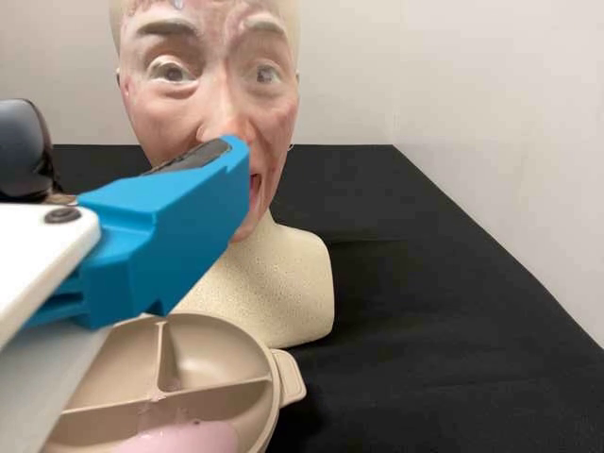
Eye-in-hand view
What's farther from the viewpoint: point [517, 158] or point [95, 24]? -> point [95, 24]
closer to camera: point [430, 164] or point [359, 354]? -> point [359, 354]
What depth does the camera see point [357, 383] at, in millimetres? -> around 351 millimeters
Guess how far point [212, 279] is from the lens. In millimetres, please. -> around 378 millimeters
